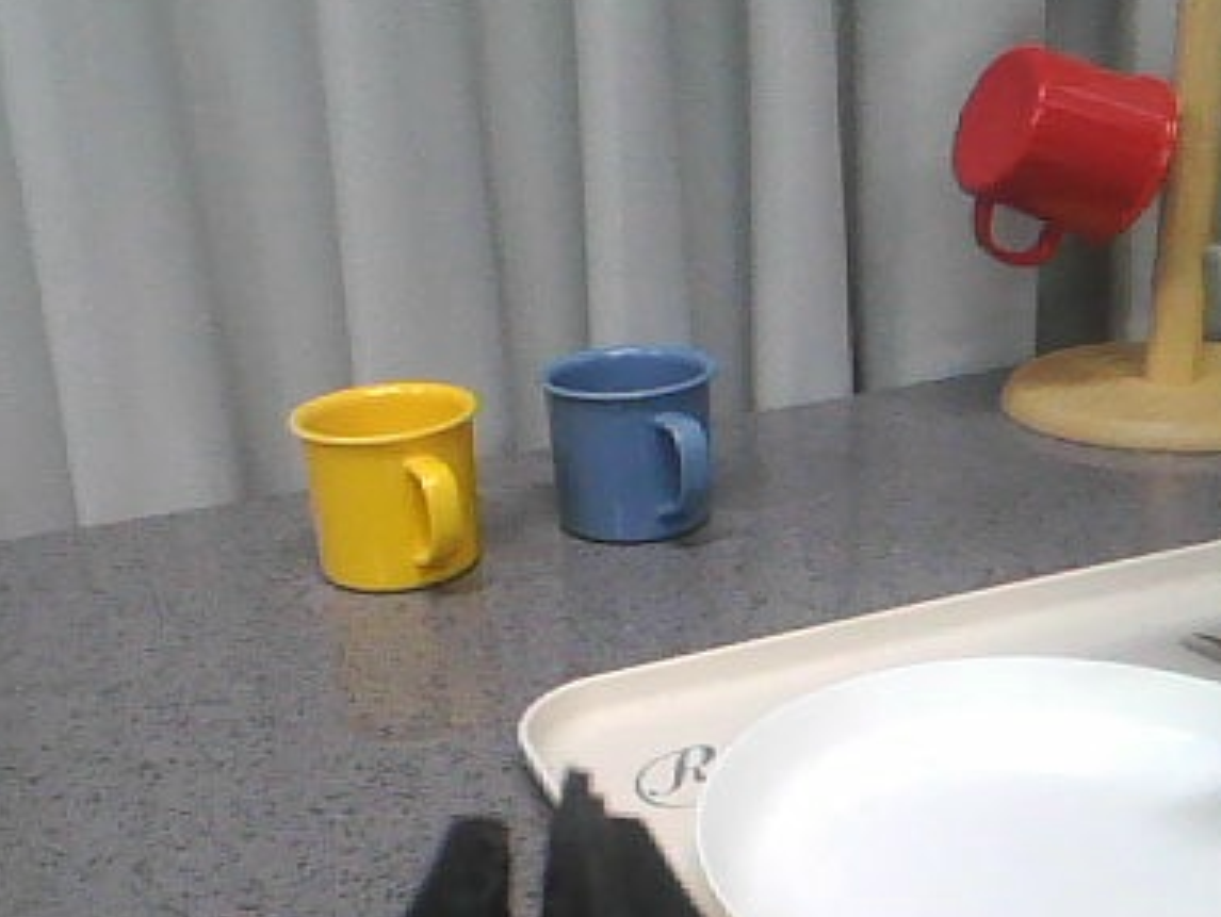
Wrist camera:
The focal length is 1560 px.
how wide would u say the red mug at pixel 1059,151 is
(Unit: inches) Roughly 4 in.
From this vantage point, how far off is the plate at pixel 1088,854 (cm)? Roughly 42 cm.
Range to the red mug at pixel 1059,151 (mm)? Roughly 673 mm.
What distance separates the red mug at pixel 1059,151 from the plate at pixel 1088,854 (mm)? Roughly 370 mm.
